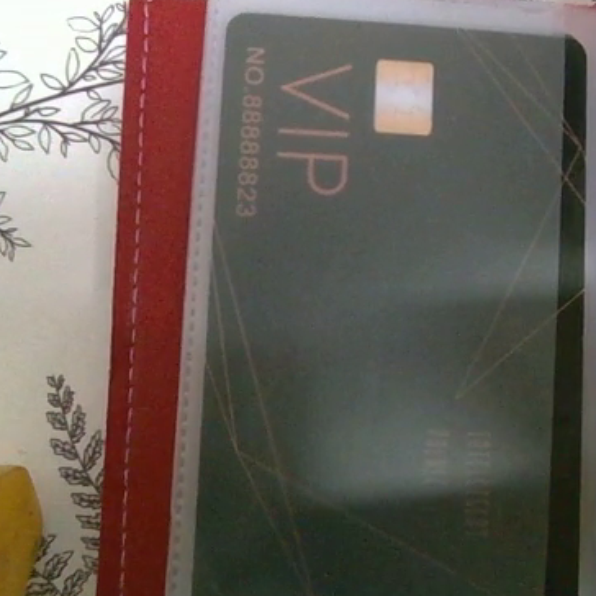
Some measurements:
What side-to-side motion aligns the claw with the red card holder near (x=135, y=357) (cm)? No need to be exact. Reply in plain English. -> The lateral offset of the red card holder near (x=135, y=357) from the gripper fingertips is 3 cm to the left.
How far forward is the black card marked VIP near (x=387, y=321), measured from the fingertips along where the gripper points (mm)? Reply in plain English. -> The axial distance from the jaws to the black card marked VIP near (x=387, y=321) is 10 mm.
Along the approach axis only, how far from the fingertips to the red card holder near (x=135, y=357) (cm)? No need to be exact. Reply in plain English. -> The gripper's remaining advance to be level with the red card holder near (x=135, y=357) is 1 cm.
